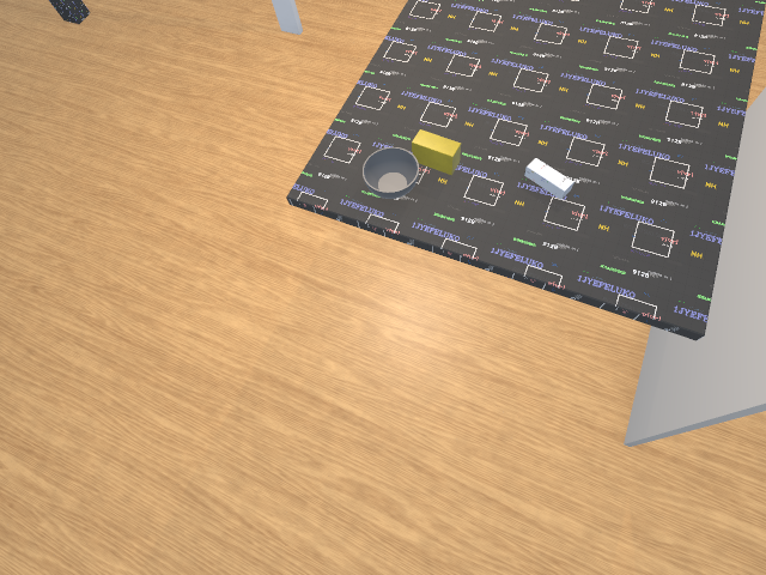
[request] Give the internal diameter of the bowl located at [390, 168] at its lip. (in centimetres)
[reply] 10.8 centimeters
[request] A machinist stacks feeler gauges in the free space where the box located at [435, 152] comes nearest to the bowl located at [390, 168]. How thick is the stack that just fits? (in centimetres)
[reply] 1.8 centimeters
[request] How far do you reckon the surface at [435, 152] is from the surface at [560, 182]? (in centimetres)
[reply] 25.1 centimeters
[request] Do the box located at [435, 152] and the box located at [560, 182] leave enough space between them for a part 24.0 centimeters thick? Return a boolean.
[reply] false
